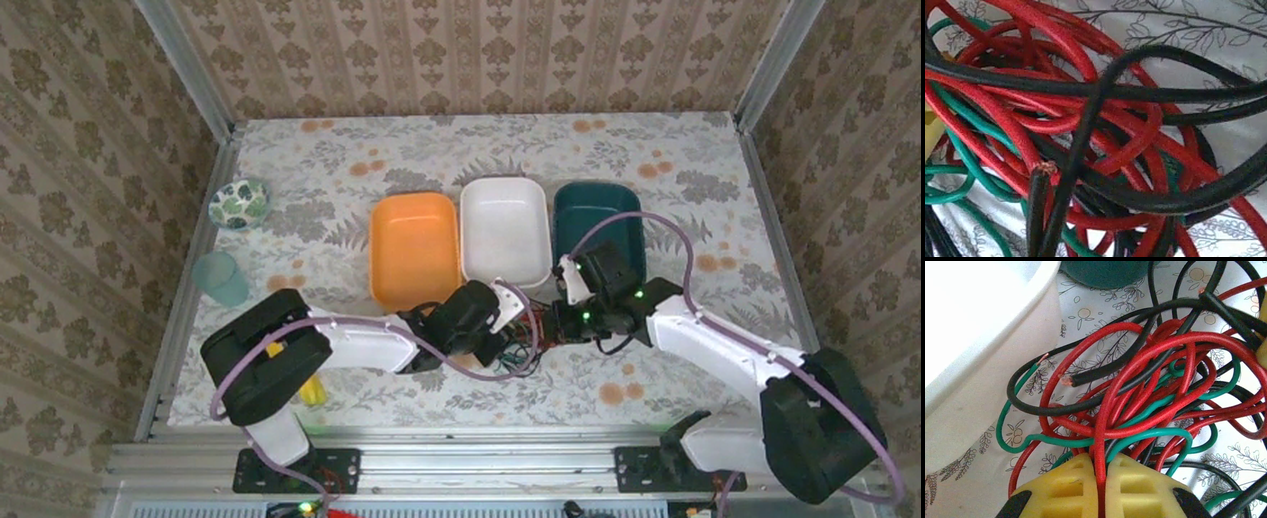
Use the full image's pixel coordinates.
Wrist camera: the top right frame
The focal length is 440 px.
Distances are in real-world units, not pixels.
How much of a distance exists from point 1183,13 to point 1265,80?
33mm

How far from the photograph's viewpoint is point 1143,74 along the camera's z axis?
13.8cm

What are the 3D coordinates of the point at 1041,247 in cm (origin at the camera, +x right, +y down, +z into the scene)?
(-1.0, 2.2, 8.3)

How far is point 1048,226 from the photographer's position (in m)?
0.083

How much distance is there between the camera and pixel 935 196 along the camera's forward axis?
159mm

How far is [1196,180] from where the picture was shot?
0.113 meters

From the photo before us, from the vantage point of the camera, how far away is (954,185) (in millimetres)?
171

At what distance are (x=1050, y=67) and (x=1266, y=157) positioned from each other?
8.5 centimetres

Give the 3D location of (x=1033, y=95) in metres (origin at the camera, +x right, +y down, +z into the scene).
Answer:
(-0.015, -0.008, 0.102)

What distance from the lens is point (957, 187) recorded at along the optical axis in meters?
0.170

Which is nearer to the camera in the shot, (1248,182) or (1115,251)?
(1248,182)

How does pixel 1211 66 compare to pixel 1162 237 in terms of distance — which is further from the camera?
pixel 1211 66

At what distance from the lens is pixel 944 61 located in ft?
0.323

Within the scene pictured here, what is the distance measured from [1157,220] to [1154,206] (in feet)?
0.094

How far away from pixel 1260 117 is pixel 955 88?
0.278ft

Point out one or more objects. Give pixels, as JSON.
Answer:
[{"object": "black cable", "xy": [1057, 223]}]

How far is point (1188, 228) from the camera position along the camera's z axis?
139 millimetres

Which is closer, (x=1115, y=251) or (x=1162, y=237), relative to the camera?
(x=1162, y=237)
